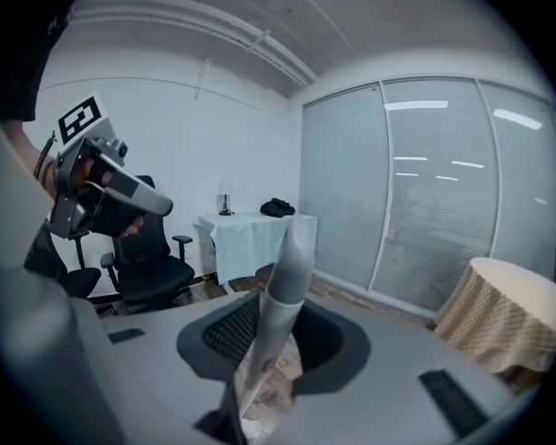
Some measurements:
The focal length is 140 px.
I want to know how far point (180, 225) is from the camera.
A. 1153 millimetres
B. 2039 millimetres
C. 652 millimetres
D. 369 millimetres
A.
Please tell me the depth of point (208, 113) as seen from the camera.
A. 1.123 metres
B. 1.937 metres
A.
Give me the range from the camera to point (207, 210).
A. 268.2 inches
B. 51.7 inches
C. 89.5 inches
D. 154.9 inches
B.
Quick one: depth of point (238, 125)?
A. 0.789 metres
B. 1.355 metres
B.
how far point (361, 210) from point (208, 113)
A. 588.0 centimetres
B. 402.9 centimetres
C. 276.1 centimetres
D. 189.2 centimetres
D.
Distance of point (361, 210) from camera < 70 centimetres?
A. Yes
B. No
B.
